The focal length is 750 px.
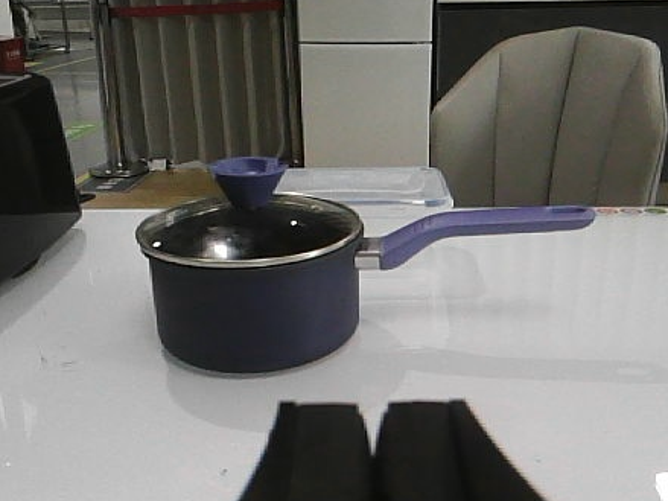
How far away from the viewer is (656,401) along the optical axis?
0.500 meters

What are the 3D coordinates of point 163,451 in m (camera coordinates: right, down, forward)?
(-0.104, 0.123, 0.463)

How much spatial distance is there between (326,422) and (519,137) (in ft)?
5.073

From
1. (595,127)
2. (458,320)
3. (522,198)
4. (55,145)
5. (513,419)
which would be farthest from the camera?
(522,198)

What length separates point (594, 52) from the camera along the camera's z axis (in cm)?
151.3

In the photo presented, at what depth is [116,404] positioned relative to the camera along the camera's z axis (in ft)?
1.691

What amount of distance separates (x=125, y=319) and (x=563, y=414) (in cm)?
36.5

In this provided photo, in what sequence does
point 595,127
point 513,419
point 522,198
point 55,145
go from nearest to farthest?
1. point 513,419
2. point 55,145
3. point 595,127
4. point 522,198

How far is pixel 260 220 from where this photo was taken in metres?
0.597

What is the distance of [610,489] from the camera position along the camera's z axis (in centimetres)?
41.8

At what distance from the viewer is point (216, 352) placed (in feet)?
1.785

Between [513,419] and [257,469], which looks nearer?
[257,469]

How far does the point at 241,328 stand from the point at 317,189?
241mm

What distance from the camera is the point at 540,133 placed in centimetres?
156.8

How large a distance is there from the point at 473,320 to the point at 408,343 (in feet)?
0.227

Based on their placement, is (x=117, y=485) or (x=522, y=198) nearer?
(x=117, y=485)

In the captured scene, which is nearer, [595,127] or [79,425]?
[79,425]

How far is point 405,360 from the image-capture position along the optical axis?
1.843 feet

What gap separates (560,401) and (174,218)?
32.4 cm

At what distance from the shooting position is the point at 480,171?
62.97 inches

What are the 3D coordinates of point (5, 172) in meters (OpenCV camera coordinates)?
(-0.302, -0.071, 0.705)

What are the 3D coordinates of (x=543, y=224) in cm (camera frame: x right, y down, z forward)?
(16.0, -2.0, 56.7)

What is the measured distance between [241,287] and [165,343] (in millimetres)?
100
